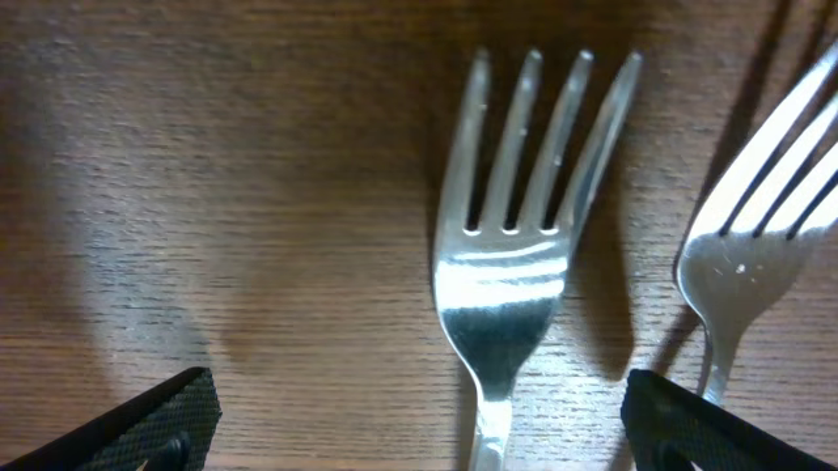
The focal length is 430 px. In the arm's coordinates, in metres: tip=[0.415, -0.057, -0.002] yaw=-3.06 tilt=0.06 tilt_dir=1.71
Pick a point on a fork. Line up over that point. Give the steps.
Fork: at (502, 263)
Going straight down, the gripper lands at: (414, 368)
Gap right in the picture ~ 0.017 m
Gap up in the picture ~ 0.032 m
Picture right, in the arm's axes = (cos(yaw), sin(yaw)) = (cos(-3.06), sin(-3.06)) = (-0.997, -0.082)
Picture up, in the arm's axes = (-sin(yaw), cos(yaw)) = (0.082, -0.997)
Move = gap right * picture right + gap up * picture up = 0.017 * (-0.997, -0.082) + 0.032 * (0.082, -0.997) = (-0.014, -0.033) m
Goal = tip + move = (0.415, -0.057) + (-0.014, -0.033) = (0.401, -0.090) m
Distance to move = sqrt((-0.014)**2 + (-0.033)**2) = 0.036 m
Already lined up (within 0.02 m)? 0.036 >= 0.02, so no
